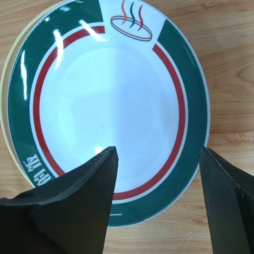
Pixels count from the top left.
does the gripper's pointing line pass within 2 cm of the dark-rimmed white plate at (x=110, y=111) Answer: Nope.
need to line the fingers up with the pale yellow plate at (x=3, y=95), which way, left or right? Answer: Left!
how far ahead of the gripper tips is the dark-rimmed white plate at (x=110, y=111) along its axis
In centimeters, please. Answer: That'd be 6.3 cm.
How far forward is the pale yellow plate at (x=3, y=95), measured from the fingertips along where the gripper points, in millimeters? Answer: 84 mm more.
